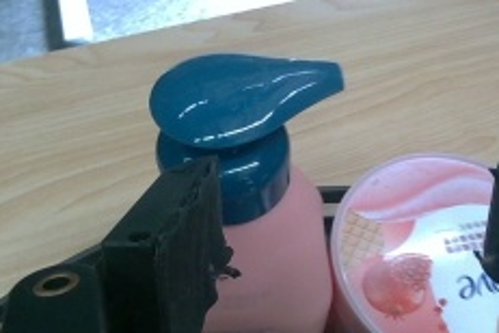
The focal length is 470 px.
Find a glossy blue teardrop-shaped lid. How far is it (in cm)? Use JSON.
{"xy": [225, 96], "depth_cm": 11.9}
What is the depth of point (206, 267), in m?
0.088
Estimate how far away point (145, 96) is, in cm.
32.0
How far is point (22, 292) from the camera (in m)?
0.064
